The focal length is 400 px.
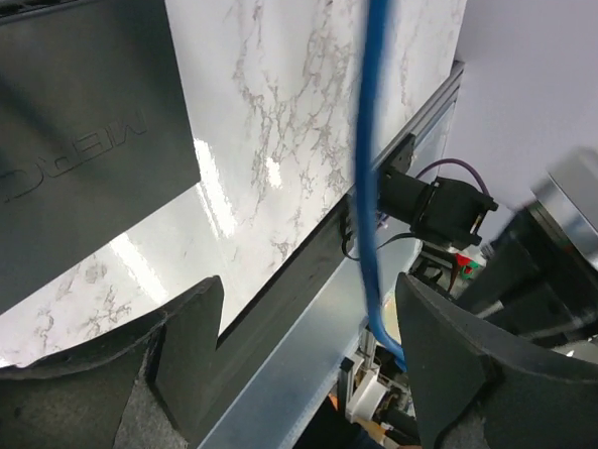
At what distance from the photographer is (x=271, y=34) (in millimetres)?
261

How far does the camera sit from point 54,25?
0.136m

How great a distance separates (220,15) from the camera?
0.726ft

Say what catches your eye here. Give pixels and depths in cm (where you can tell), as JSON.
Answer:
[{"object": "blue cable", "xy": [370, 135]}, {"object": "switch", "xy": [74, 135], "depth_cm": 15.7}]

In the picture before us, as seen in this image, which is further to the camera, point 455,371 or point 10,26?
point 10,26

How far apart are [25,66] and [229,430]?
47.0 cm

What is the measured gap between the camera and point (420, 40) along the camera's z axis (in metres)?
0.477

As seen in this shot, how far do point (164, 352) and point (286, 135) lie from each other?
0.259 metres

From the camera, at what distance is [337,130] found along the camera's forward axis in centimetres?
39.7

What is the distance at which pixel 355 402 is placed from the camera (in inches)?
42.28

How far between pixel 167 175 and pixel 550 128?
2.293 ft

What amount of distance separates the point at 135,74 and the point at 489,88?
0.685 meters

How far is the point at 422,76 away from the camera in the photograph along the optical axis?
53.4 centimetres

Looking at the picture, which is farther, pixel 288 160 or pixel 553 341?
pixel 288 160

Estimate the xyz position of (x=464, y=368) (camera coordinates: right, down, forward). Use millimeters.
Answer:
(33, 29, 77)

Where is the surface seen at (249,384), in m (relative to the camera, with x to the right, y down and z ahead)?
(-0.060, 0.196, 0.480)

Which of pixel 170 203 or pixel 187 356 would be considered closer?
pixel 187 356

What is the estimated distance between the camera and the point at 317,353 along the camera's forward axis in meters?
0.675
